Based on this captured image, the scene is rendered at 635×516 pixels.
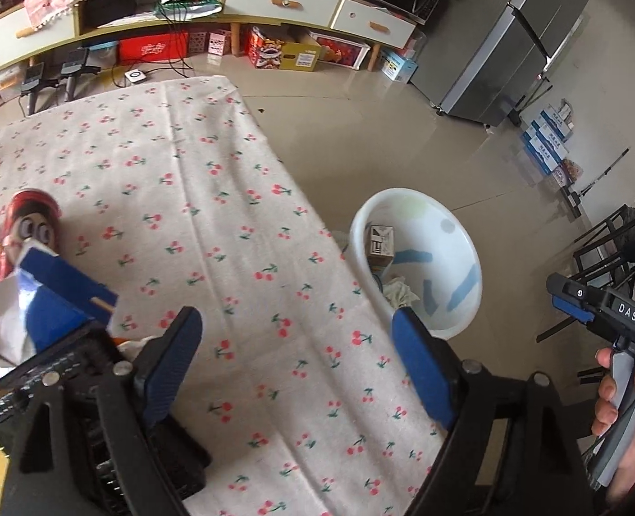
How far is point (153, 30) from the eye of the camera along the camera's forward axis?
24.61 inches

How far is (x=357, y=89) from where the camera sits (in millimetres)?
1082

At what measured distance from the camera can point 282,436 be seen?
158 millimetres

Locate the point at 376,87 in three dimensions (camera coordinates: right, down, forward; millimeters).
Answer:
(311, -844, 1177)

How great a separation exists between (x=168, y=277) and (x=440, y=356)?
178mm

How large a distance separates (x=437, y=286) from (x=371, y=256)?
0.123 meters

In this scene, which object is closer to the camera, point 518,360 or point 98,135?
point 98,135

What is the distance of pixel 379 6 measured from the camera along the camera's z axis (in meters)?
0.841

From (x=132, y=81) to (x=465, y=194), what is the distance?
4.373 feet

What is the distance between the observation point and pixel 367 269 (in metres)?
0.262

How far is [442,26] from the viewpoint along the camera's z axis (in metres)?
0.999

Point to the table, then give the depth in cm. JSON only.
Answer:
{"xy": [226, 234], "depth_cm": 21.0}

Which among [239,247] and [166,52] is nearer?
[239,247]

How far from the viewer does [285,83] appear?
0.911 metres

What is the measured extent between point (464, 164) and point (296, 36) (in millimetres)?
1014

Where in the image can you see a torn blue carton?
(60, 297)

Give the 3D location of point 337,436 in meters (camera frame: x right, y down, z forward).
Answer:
(0.017, 0.130, 0.171)

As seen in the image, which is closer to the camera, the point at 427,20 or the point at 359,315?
the point at 359,315

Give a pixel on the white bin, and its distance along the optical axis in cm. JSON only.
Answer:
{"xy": [420, 266], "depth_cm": 41.7}

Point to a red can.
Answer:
(30, 225)

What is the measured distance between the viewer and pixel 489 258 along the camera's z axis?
876 mm
